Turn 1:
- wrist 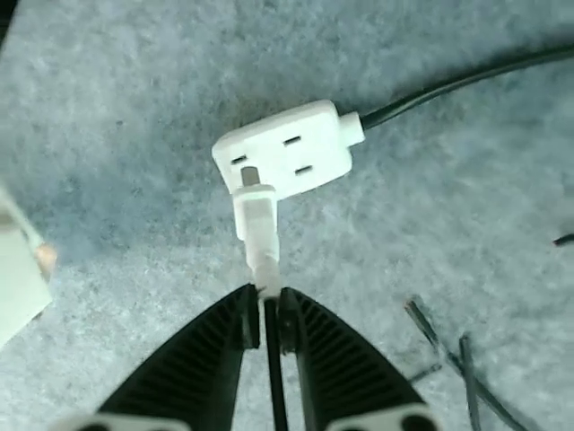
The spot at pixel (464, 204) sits 17.5 cm from the camera.
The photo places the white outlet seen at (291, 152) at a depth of 15.7 cm.
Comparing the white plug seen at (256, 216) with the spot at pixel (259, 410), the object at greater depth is the spot at pixel (259, 410).
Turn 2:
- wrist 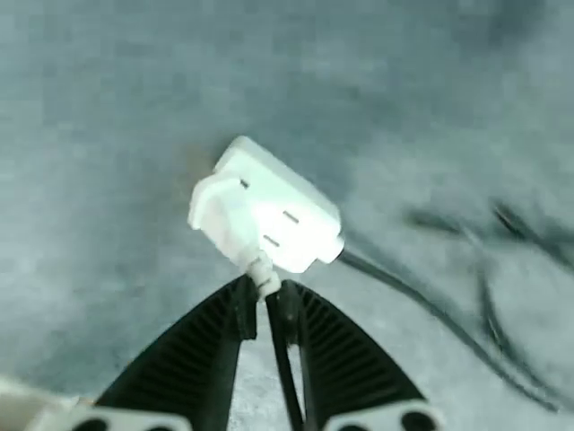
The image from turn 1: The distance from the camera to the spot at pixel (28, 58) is 16.4 cm.
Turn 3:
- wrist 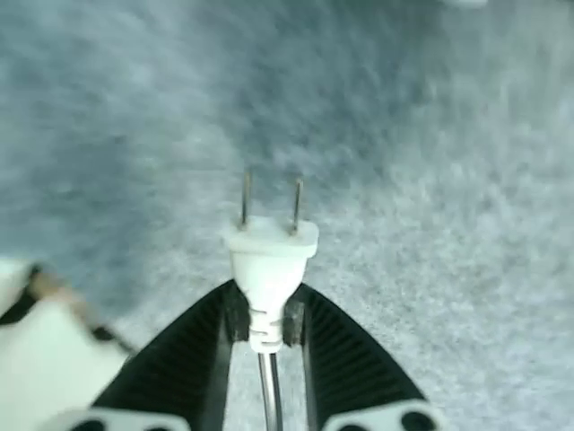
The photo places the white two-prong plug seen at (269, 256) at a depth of 11.0 cm.
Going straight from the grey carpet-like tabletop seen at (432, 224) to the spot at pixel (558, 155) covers 4.2 cm.
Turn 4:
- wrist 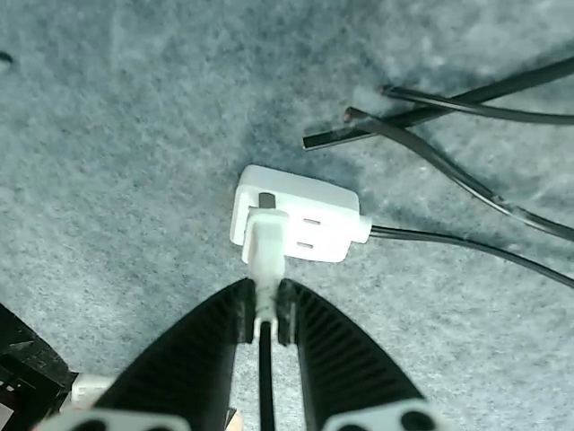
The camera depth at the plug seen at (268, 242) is 13.2 cm.
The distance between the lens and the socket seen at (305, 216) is 15.5 cm.
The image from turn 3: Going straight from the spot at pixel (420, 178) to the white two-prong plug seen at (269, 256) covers 5.5 cm.
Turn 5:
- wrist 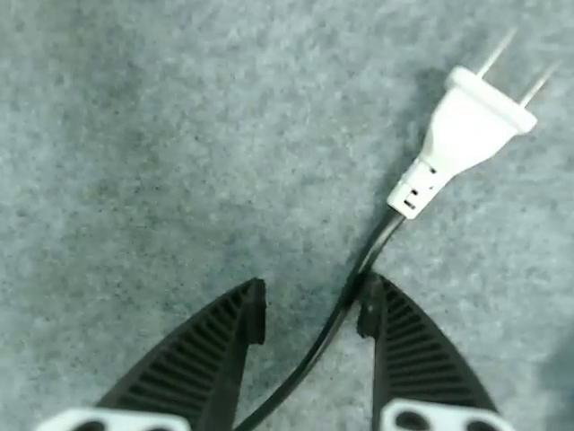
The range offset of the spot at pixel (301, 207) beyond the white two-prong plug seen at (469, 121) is 2.3 cm.
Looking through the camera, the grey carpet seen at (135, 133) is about 14.2 cm away.
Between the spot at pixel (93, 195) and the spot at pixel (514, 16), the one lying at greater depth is the spot at pixel (93, 195).
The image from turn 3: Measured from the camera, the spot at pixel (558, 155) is 12.4 cm away.
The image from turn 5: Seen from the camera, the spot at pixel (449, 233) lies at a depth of 13.1 cm.
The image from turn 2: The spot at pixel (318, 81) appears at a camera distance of 13.6 cm.
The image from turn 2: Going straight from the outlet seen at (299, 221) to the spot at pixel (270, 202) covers 1.2 cm.
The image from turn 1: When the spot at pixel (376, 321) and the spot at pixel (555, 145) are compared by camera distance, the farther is the spot at pixel (376, 321).
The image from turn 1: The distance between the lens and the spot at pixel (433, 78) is 15.5 cm.
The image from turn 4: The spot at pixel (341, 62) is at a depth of 13.9 cm.
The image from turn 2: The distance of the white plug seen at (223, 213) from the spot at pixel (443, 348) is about 12.3 cm.
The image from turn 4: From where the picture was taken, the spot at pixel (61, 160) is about 17.4 cm away.
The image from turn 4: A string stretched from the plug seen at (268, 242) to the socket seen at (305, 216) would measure 2.8 cm.
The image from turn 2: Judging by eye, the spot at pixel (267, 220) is 13.6 cm from the camera.
